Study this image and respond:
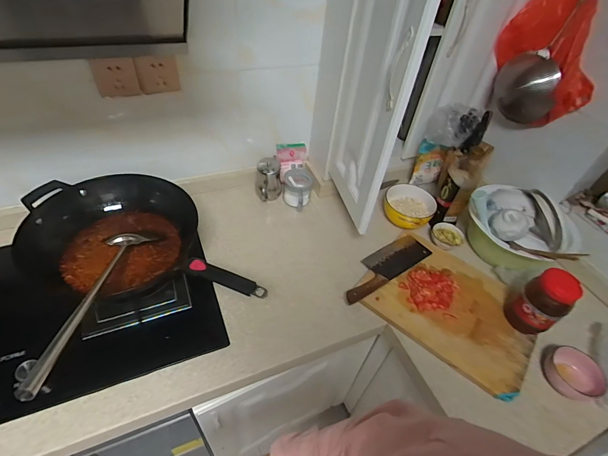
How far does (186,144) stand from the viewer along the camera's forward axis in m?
1.018

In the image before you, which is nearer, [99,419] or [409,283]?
[99,419]

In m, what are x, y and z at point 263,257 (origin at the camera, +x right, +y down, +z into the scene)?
(-0.109, 0.079, 0.922)

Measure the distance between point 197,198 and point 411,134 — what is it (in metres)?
0.696

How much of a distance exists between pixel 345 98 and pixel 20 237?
76.8cm

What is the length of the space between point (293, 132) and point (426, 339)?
0.709 metres

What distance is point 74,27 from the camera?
89.8 centimetres

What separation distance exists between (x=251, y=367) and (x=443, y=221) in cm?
70.4

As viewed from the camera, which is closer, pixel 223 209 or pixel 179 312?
pixel 179 312

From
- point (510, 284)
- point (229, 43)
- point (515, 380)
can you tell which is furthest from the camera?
point (510, 284)

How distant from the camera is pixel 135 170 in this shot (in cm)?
101.5

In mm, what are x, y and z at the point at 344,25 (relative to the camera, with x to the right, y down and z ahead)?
(93, -464, 783)

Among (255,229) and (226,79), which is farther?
(255,229)

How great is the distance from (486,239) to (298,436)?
2.413 ft

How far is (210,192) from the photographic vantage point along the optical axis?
1078 mm

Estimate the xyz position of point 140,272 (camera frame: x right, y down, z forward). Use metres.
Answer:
(-0.351, 0.096, 0.734)

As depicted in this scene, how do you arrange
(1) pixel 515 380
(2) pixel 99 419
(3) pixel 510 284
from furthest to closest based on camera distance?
(3) pixel 510 284, (1) pixel 515 380, (2) pixel 99 419

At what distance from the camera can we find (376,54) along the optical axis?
678mm

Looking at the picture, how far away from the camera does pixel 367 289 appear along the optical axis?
0.819 meters

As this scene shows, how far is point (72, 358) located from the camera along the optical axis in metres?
0.681

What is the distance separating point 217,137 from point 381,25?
55.6cm

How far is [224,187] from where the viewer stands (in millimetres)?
1076

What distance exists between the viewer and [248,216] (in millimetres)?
1039
